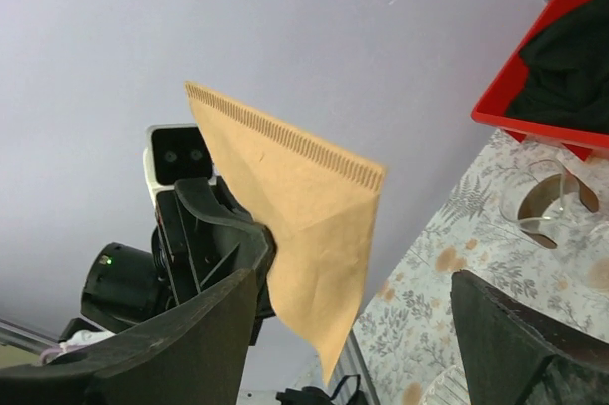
If the end effector travels 7 centimetres straight along where it's pointed, does it stop short of the flat brown coffee filter at pixel (309,219)? no
